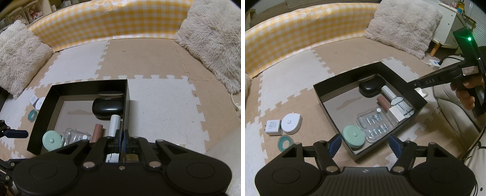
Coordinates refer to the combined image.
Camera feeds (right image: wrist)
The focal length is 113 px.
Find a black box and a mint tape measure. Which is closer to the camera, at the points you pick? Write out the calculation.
Black box: at (350, 78), depth ≈ 28.5 cm
Mint tape measure: at (353, 136), depth ≈ 21.5 cm
Depths: 21.5 < 28.5
Closer: mint tape measure
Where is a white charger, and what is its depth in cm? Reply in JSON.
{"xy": [273, 127], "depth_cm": 20.5}
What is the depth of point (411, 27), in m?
0.406
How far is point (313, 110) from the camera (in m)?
0.270
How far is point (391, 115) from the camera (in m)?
0.252
